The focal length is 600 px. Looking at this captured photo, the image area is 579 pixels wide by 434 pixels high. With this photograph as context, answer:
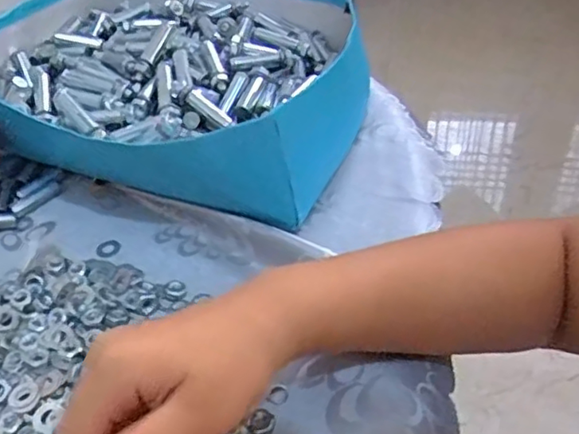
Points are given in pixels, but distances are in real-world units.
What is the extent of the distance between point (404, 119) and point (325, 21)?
115 mm

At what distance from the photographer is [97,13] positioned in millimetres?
568

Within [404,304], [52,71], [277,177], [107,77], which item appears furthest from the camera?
[52,71]

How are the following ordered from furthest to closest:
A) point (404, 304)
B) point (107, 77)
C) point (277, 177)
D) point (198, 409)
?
point (107, 77), point (277, 177), point (404, 304), point (198, 409)

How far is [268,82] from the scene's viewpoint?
17.99 inches

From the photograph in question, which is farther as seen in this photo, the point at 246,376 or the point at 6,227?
the point at 6,227

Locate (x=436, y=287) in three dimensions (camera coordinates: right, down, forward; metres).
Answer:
(0.078, 0.038, 0.324)

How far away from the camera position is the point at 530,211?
5.312 ft

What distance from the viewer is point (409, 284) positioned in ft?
1.047

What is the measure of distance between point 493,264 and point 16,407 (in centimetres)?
27.7

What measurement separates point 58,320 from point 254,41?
27.4cm

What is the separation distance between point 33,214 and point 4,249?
0.122ft

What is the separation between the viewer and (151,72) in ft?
1.444

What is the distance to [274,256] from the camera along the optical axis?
1.338 feet

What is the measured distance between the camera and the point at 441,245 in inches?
13.80

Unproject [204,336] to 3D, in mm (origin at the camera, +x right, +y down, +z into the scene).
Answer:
(-36, 51, 260)

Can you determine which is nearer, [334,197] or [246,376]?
[246,376]

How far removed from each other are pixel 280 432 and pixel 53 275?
193 millimetres

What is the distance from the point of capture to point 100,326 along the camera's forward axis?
0.372 metres

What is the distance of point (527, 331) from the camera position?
1.180ft

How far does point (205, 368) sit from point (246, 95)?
0.239m

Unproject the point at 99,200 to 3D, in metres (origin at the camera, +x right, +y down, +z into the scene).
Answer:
(-0.149, -0.013, 0.474)
